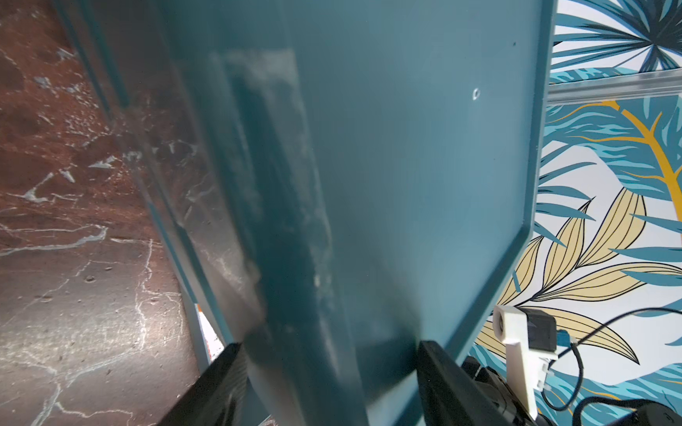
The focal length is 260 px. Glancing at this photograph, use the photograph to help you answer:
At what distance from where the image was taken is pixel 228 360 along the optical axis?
80mm

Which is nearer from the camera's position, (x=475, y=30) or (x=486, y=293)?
(x=475, y=30)

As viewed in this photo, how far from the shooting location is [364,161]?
0.064 meters

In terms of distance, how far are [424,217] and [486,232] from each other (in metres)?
0.067

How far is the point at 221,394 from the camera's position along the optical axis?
7.3 cm

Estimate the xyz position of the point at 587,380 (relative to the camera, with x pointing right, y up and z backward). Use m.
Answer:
(0.489, -0.312, -0.554)

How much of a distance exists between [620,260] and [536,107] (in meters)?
0.606

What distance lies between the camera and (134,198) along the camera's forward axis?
20.5 centimetres

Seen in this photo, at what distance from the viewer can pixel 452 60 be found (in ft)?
0.283

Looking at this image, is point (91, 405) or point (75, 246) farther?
point (91, 405)

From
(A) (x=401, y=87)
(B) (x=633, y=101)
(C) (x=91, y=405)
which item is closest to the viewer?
(A) (x=401, y=87)

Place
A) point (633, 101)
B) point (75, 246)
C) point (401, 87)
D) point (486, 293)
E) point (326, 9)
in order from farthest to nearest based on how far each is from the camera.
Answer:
point (633, 101), point (75, 246), point (486, 293), point (401, 87), point (326, 9)

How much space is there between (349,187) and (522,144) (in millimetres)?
145

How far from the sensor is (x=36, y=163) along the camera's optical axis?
16.4cm

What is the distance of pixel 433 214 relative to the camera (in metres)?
0.097

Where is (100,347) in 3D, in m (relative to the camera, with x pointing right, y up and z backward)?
(-0.198, -0.103, -0.208)

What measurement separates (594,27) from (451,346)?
0.625 m

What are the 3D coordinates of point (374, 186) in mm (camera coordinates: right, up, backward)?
(9, 7, -69)

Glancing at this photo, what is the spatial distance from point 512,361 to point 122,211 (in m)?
0.396

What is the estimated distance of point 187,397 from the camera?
0.219 ft

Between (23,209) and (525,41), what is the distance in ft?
1.035

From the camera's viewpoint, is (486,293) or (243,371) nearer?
(243,371)

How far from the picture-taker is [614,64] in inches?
20.95
